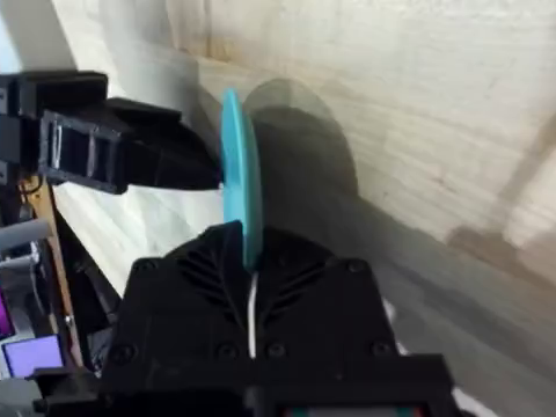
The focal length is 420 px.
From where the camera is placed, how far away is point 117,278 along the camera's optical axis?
58.0cm

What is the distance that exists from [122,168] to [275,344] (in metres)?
0.15

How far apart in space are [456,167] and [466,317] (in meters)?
0.06

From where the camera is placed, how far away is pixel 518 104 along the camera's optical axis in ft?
0.45

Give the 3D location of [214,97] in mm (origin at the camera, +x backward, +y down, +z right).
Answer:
(-270, -71, -41)

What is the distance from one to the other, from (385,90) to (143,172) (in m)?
0.14

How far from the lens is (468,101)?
0.15 metres

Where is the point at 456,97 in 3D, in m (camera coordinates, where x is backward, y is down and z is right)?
(-0.150, -0.038, 0.061)

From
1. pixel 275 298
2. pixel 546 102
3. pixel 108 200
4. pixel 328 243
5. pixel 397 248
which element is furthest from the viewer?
pixel 108 200

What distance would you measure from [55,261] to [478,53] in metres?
1.49

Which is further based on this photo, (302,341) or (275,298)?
(275,298)

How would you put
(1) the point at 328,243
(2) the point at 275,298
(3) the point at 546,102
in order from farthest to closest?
(1) the point at 328,243 > (2) the point at 275,298 > (3) the point at 546,102

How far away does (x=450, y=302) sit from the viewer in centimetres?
17.5

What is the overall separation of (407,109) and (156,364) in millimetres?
127

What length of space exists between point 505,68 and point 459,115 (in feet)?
0.07

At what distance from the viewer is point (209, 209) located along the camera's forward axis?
315 mm

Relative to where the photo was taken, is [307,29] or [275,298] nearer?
[275,298]

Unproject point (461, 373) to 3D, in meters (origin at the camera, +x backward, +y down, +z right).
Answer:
(-0.180, 0.067, 0.074)

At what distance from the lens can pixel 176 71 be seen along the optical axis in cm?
30.0

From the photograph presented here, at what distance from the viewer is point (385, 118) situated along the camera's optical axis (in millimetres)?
175

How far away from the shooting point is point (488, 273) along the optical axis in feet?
0.52

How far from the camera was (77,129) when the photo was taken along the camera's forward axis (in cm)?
22.7

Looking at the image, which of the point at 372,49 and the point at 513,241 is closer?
the point at 513,241
